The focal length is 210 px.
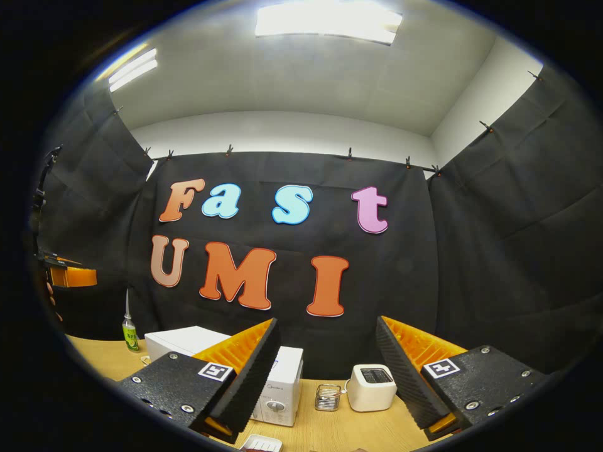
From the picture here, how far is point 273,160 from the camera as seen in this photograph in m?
1.063

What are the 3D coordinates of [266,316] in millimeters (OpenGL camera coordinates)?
(-159, -424, -756)

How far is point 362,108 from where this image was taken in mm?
1787

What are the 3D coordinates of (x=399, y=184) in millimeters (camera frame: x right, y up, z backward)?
(535, 263, -988)

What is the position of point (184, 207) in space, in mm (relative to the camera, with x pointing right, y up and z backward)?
(-643, 117, -965)

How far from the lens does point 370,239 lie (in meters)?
0.863

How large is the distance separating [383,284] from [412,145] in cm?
188.8

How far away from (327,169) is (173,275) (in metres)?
1.021

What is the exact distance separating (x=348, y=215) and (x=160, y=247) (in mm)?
1005

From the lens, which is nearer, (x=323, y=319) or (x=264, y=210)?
(x=323, y=319)

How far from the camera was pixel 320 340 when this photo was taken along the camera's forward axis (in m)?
0.704

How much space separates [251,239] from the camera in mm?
884

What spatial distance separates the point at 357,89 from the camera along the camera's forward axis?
154.3 cm

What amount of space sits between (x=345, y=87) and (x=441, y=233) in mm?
1823

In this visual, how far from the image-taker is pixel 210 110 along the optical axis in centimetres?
183.4

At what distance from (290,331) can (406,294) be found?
53.6 cm

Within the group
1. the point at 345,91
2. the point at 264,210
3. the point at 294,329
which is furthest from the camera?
the point at 345,91

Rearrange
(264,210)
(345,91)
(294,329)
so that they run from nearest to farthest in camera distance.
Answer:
(294,329) < (264,210) < (345,91)

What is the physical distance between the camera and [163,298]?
79.9cm

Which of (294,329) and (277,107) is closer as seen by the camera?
(294,329)

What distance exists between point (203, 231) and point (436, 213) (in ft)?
4.026

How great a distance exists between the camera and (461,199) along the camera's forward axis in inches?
29.89

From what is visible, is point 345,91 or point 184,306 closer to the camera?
point 184,306
